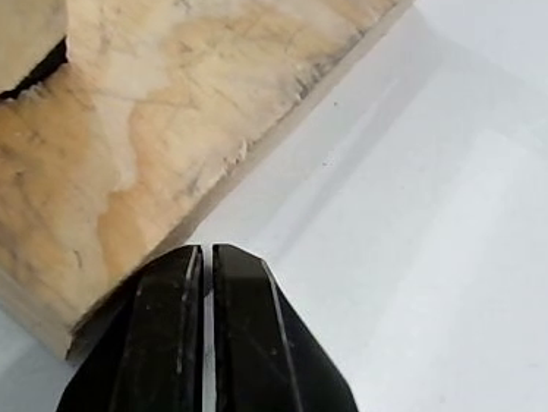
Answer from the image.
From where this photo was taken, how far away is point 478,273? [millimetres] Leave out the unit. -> 117
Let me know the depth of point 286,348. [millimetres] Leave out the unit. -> 65
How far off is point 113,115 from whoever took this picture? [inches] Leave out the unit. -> 3.4
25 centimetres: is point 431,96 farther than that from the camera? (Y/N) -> N
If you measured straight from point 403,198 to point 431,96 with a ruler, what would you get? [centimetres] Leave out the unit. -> 3.8
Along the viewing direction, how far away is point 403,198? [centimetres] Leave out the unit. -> 12.1
